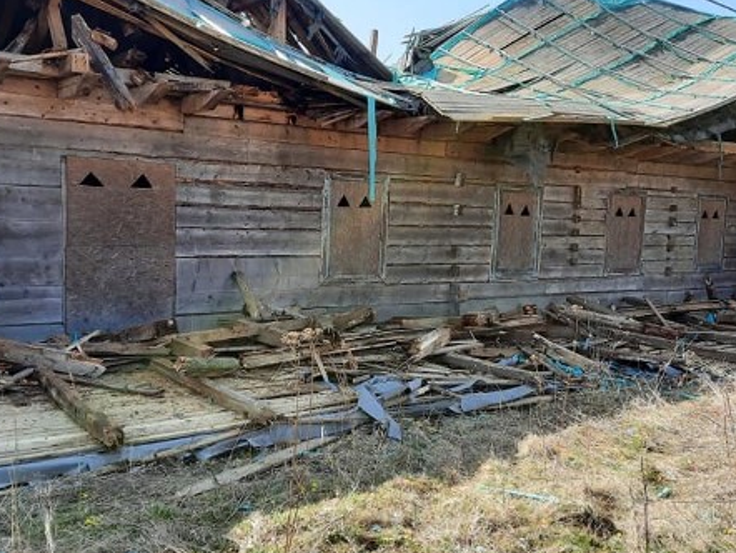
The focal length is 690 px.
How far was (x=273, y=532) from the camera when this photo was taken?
387 cm

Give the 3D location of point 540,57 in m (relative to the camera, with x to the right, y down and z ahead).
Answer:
(3.35, -4.28, 13.79)

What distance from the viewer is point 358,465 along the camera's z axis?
5.04 meters

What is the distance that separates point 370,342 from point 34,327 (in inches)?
151

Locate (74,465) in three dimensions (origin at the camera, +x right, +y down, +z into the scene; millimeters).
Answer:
(-2014, 1295, 4592)

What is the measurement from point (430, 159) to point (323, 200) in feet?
6.41

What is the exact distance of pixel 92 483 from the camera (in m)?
4.43

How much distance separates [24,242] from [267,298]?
309 cm

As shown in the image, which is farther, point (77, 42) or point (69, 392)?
point (77, 42)

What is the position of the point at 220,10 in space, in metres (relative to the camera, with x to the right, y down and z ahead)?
(-1.98, -3.56, 9.17)

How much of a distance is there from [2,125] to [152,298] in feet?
8.19

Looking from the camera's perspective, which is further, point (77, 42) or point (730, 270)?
point (730, 270)

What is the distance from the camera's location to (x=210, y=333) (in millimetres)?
7403

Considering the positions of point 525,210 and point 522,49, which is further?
point 522,49

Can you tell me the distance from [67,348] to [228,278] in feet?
8.13

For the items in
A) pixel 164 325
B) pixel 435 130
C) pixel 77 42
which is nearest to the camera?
pixel 77 42

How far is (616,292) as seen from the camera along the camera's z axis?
13265 millimetres

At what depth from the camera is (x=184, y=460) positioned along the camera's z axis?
4.94 m

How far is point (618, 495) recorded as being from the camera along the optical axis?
472cm

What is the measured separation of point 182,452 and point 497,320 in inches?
226

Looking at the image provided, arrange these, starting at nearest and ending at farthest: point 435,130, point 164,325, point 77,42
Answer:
point 77,42 → point 164,325 → point 435,130

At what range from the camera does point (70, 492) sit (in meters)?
4.28

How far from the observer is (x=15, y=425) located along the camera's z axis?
5.08 metres
